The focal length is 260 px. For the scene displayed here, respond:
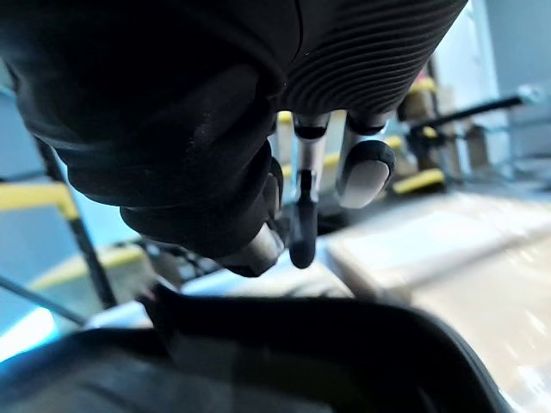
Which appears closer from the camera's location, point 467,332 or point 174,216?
point 174,216

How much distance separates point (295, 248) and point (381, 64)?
7.7 centimetres

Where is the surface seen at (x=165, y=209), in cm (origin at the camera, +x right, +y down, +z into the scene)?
(-2.6, -0.2, 6.6)

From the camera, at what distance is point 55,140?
5.2 cm

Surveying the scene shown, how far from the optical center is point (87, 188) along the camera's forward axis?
0.06 metres

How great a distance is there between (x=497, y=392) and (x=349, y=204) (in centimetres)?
8.6

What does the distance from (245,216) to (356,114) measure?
6.1cm

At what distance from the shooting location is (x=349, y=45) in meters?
0.06

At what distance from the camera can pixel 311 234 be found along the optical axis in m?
0.12

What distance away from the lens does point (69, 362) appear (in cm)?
18.6

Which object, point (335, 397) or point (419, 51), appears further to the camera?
point (335, 397)

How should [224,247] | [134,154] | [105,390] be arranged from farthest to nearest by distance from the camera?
[105,390] > [224,247] > [134,154]

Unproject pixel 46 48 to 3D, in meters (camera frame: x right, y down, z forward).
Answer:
(-0.035, -0.026, 0.040)

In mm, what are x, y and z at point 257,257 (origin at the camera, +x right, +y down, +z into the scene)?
(-3, 15, 92)

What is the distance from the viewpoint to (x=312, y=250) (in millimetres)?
121

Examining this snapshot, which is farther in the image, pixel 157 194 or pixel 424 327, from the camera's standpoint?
pixel 424 327

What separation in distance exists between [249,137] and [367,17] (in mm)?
36

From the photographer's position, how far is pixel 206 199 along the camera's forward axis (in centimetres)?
6.4

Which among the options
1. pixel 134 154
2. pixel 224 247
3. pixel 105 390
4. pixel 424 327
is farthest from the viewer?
pixel 105 390

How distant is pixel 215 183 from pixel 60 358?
8.59 inches

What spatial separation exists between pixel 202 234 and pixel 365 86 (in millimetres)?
66

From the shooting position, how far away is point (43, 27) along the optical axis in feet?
0.12

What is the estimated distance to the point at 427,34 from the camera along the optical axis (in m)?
0.06
